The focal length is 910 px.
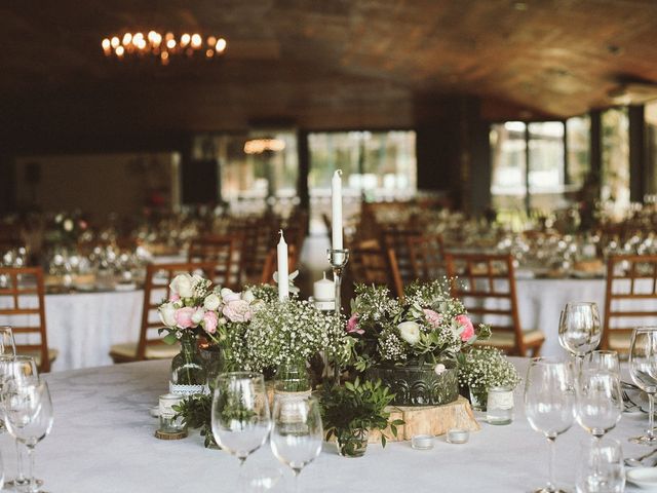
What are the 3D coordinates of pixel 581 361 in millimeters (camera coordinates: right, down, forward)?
(654, 296, 2344)

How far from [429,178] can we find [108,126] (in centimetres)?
802

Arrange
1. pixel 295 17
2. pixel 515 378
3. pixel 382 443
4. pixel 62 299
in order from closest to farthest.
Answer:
pixel 382 443 → pixel 515 378 → pixel 62 299 → pixel 295 17

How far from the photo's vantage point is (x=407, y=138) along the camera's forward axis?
919 inches

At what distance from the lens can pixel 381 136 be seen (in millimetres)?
23344

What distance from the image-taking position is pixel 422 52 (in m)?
15.4

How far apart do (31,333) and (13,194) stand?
17107 mm

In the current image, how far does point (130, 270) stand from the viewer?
248 inches

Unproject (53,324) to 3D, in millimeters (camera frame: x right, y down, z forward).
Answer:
(-1557, 440, 5141)

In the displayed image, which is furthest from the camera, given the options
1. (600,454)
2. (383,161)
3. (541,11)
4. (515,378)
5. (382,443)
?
(383,161)

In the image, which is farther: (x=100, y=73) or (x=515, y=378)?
(x=100, y=73)

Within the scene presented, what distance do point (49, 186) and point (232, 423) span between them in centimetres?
2103

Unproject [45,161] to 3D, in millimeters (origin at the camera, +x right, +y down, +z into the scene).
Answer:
(-6640, -1988, 21281)

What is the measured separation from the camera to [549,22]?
38.7ft

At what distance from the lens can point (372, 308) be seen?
6.86 ft

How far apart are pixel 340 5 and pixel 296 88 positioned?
6.87 meters

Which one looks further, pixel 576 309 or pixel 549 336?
pixel 549 336

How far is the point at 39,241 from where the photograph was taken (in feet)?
41.1

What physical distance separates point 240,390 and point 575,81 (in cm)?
1566

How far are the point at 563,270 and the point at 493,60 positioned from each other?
393 inches

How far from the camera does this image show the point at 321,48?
54.0 feet

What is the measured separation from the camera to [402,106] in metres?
21.0

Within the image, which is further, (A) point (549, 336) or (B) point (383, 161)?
(B) point (383, 161)
